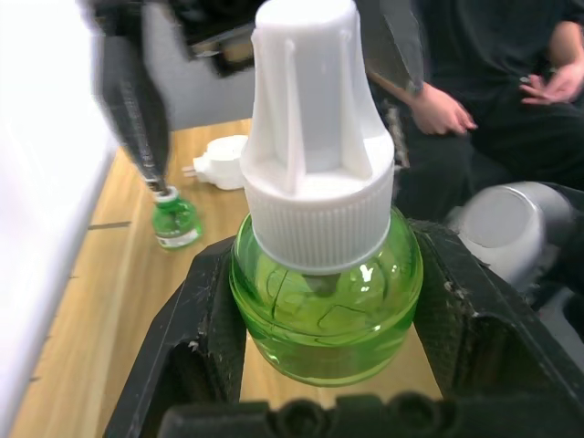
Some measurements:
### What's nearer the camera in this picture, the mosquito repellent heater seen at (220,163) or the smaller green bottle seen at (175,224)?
The nearer one is the smaller green bottle.

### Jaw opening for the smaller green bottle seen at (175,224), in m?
0.039 m wide.

